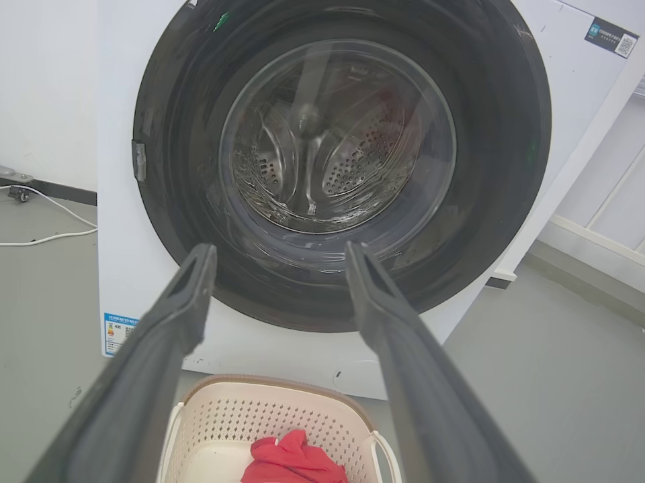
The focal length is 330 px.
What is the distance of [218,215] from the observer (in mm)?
452

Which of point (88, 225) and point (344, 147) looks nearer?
point (344, 147)

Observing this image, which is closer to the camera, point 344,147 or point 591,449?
point 344,147

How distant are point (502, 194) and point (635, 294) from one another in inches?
65.30

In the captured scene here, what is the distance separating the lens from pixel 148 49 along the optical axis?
1.123 feet

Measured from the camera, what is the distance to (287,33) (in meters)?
0.350

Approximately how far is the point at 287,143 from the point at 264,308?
252 mm

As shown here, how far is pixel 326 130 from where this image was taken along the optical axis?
1.520 feet

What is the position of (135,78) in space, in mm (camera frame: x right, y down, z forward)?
(-219, -192, 355)

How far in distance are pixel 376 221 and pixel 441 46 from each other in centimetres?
26.6

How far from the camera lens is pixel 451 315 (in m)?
0.602

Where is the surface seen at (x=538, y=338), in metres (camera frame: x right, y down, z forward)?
(0.723, 0.327, 1.171)

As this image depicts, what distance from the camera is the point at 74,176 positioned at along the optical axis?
3.186 ft

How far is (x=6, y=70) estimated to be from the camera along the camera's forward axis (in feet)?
2.594

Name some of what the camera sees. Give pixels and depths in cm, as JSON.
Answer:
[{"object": "door", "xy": [504, 134], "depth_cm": 40.0}]

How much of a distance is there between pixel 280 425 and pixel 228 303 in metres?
0.247

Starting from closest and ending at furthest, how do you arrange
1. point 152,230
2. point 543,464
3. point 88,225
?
point 152,230, point 543,464, point 88,225

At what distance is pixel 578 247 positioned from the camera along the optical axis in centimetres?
168.1
